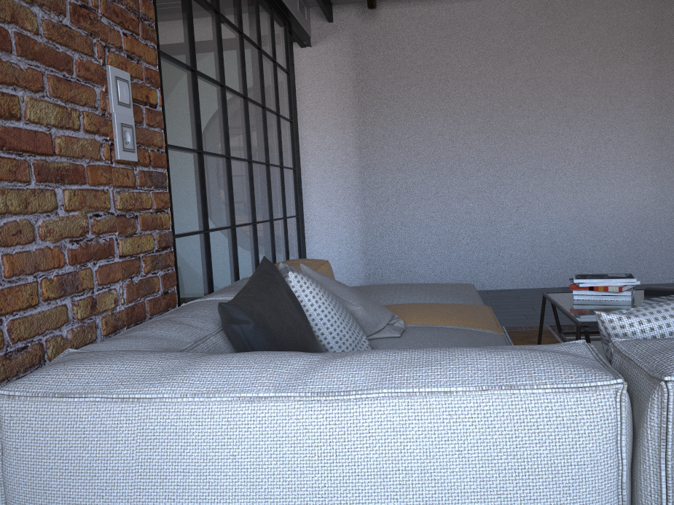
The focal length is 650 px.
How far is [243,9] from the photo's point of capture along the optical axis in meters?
3.92

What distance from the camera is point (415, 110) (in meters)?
6.01

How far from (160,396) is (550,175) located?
5.42m

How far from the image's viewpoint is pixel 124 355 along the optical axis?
1.16 m

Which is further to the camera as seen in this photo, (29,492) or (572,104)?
(572,104)

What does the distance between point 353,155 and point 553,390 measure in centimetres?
530

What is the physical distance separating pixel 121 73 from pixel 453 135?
14.8 feet

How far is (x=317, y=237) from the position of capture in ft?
20.5

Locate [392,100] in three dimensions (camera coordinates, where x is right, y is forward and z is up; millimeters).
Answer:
(517, 6033, 1420)

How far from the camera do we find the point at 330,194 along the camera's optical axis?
20.3ft

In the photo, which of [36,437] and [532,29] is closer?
[36,437]

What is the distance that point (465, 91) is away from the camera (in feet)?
19.5

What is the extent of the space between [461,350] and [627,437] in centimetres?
28

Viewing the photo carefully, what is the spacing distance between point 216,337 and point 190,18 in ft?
6.46

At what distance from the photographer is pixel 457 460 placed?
3.13ft

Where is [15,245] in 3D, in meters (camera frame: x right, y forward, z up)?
(-0.67, 1.36, 0.02)

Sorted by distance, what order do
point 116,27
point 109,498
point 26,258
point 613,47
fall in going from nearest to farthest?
point 109,498, point 26,258, point 116,27, point 613,47

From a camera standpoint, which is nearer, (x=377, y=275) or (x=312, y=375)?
(x=312, y=375)

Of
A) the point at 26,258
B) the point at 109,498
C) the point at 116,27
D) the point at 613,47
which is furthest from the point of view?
the point at 613,47

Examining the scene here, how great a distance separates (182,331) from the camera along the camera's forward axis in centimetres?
152

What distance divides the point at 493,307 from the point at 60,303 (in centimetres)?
411

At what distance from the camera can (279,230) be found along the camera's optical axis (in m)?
4.58

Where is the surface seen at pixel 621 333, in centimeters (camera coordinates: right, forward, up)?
(53, 120, -15)
